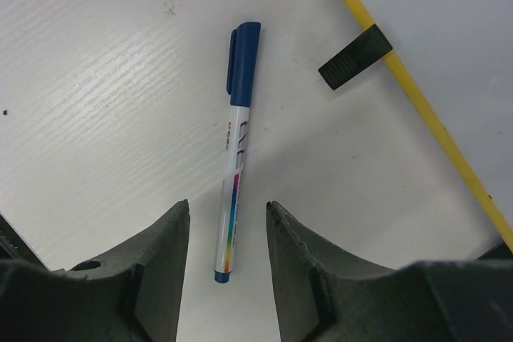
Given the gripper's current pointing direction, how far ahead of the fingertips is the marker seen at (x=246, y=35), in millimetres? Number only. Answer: 68
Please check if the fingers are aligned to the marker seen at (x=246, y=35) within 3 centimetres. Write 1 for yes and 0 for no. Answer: 0
